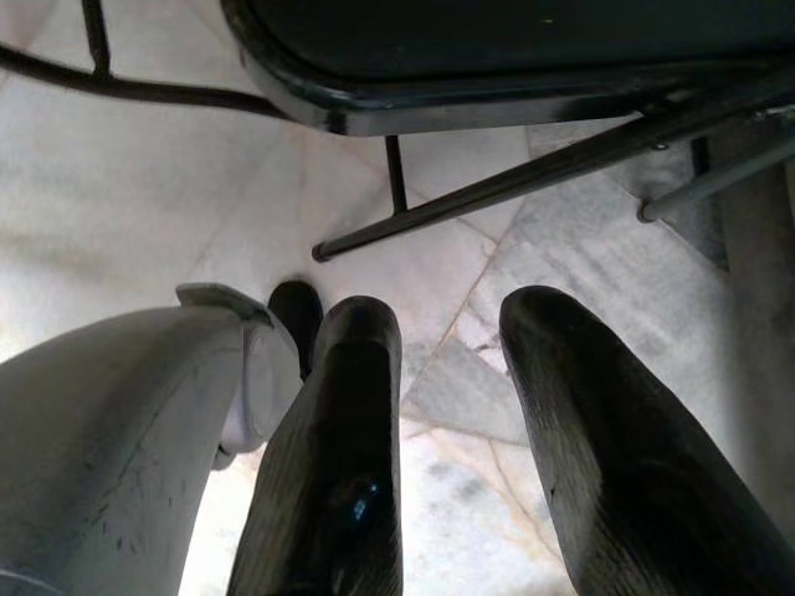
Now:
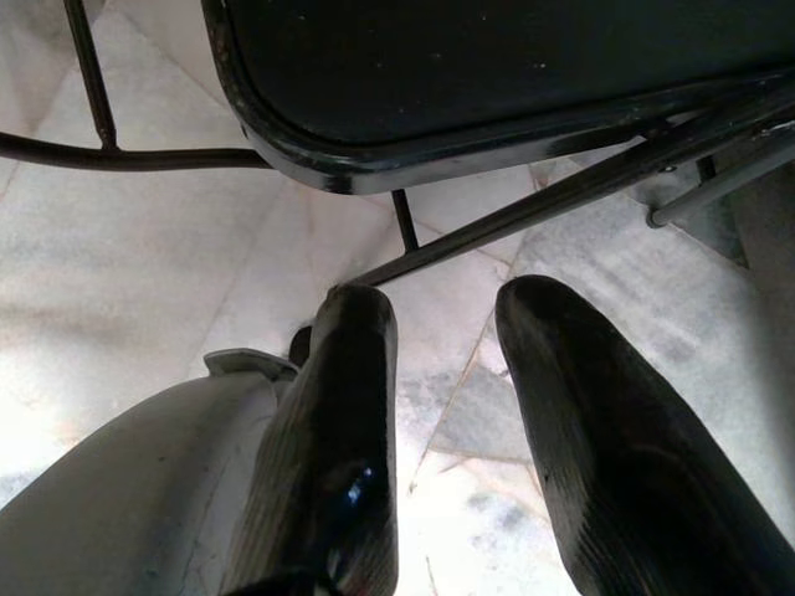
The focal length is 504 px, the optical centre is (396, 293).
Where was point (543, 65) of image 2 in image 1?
[550, 21]
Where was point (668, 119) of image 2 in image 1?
[668, 96]
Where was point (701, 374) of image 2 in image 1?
[669, 370]
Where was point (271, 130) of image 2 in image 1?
[266, 53]
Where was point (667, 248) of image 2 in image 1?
[653, 244]
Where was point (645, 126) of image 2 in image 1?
[644, 97]
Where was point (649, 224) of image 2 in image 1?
[639, 217]
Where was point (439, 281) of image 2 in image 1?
[425, 250]
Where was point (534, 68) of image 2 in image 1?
[540, 23]
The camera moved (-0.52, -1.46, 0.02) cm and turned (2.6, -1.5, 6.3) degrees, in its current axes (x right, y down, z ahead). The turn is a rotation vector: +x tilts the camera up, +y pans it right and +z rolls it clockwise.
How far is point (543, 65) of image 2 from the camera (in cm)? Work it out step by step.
In image 1: (550, 21)
Lens distortion: small
Corrected for the turn = (550, 21) rotated by (-2.6, 1.5, -6.3) degrees = (532, 32)
Shift in y = 32 − 65 = -33 px
Pixels from centre = 32 − 293 = -261 px
Depth = (focal length × move down − pixels from centre × move ahead) ÷ shift = (504 × (-1.46) − (-261) × 0.02) ÷ (-33) = (-735.84 − (-5.22)) ÷ (-33) = -730.62 ÷ (-33) = 22.1 cm
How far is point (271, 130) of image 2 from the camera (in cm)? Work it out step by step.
In image 1: (266, 53)
Lens distortion: small
Corrected for the turn = (266, 53) rotated by (-2.6, 1.5, -6.3) degrees = (259, 96)
Shift in y = 96 − 130 = -34 px
Pixels from centre = 96 − 293 = -197 px
Depth = (focal length × move down − pixels from centre × move ahead) ÷ shift = (504 × (-1.46) − (-197) × 0.02) ÷ (-34) = (-735.84 − (-3.94)) ÷ (-34) = -731.9 ÷ (-34) = 21.5 cm
